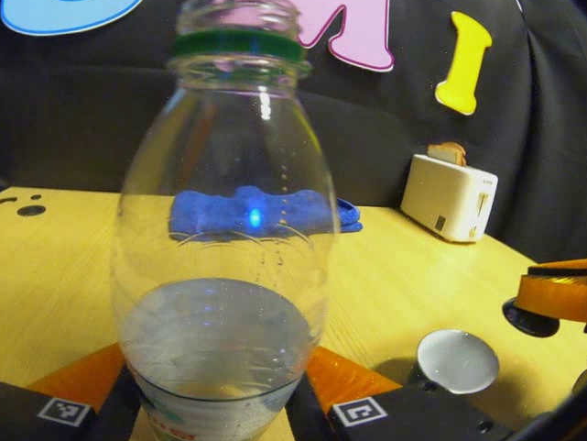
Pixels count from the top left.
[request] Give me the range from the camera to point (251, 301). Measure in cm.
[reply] 7.5 cm
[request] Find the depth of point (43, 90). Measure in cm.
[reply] 28.8 cm
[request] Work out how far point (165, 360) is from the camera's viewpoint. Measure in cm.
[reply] 6.9 cm
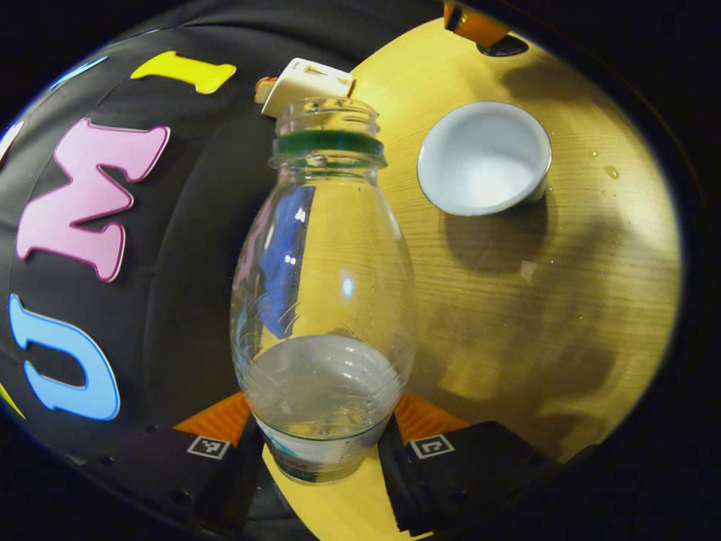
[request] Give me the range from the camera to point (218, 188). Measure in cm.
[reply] 38.3 cm
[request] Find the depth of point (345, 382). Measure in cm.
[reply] 6.5 cm
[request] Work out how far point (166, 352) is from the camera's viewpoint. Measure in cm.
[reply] 32.1 cm
